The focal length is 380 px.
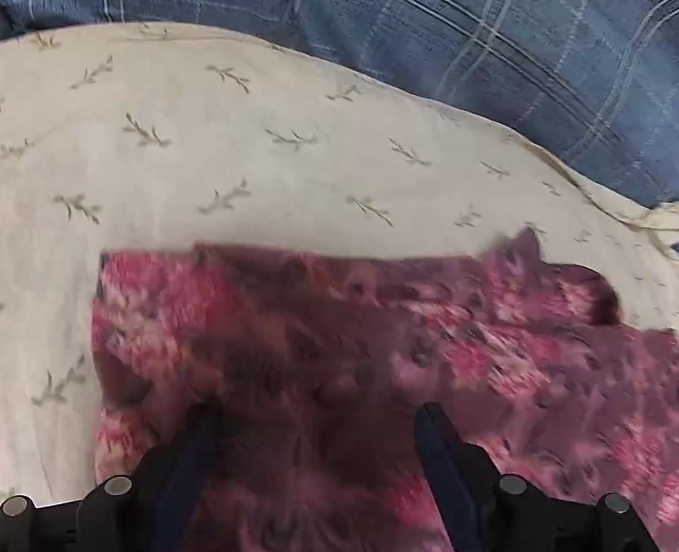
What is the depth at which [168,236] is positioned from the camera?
0.14m

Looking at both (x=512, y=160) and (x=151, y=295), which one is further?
(x=512, y=160)

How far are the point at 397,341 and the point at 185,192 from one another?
103mm

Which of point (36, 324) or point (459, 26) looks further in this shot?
point (459, 26)

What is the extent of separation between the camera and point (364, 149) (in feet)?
0.64

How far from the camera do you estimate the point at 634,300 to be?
264 millimetres

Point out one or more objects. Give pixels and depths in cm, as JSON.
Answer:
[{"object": "blue plaid quilt", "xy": [459, 16], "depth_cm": 23.4}, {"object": "small purple-pink floral garment", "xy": [366, 389], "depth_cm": 12.5}]

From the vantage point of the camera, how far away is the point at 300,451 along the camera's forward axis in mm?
109

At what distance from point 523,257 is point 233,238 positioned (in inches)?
5.84

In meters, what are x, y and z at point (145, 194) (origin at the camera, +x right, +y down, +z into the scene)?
(-0.078, -0.035, 0.139)

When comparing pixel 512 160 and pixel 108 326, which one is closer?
pixel 108 326

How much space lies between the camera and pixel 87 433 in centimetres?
9.6

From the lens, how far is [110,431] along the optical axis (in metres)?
0.09

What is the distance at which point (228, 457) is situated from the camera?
0.10 metres

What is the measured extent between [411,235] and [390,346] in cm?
6.5

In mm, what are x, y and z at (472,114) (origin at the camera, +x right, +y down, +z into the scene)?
(104, -128, 268)

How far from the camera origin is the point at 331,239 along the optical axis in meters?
0.16

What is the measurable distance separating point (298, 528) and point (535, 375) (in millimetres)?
115
